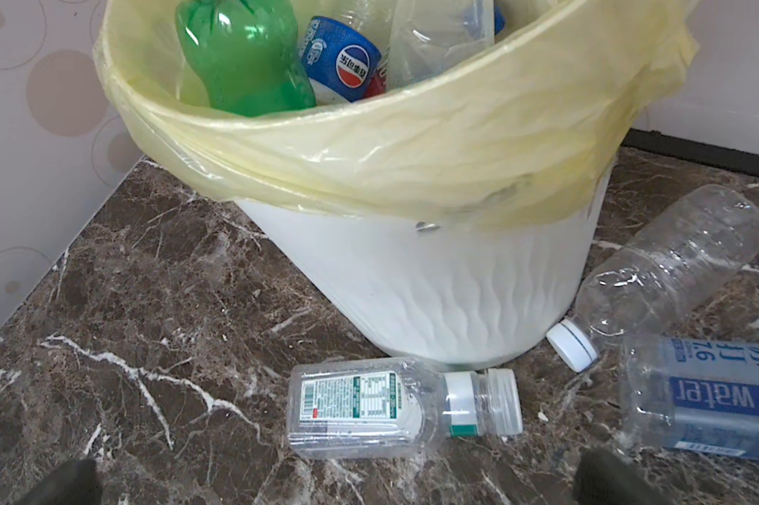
Input: Going left to right through the image, is the green bottle at (234, 24) the first of the white-capped bottle at (385, 407) and the green bottle at (234, 24) you would count?
a: no
b: yes
Output: b
Input: If the white-capped bottle at (385, 407) were pushed toward the right edge of the photo, would it get horizontally farther from the white cap at (570, 340)?
a: no
b: yes
Output: a
Input: If the white cap at (570, 340) and the green bottle at (234, 24) swapped places, on which side of the white cap at (570, 340) would the green bottle at (234, 24) then be in the image, left or right?
a: left
b: right
Output: b
